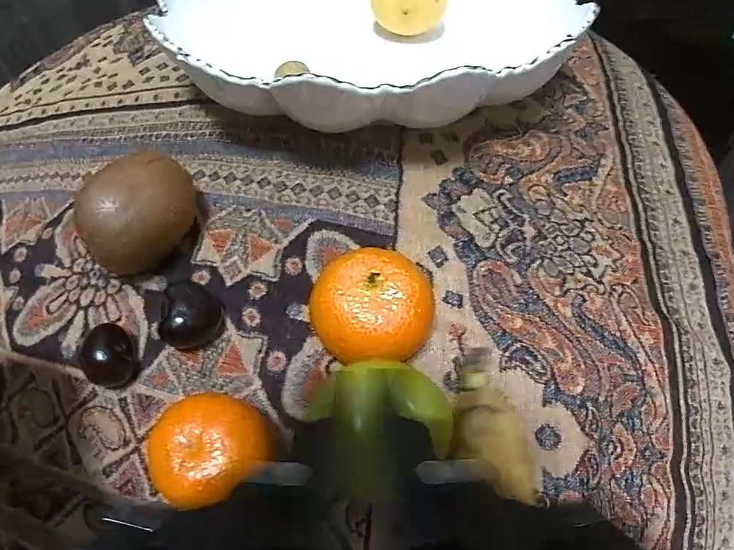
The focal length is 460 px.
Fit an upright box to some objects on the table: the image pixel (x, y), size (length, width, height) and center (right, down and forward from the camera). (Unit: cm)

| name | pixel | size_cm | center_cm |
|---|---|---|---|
| dark red cherry | [107, 357] | [2.5, 2.4, 1.9] | [-11.0, 3.7, 17.2] |
| dark red cherry | [192, 318] | [2.5, 2.3, 1.9] | [-7.3, 2.0, 18.1] |
| brown kiwi | [130, 213] | [5.6, 4.3, 4.4] | [-10.4, -2.4, 19.4] |

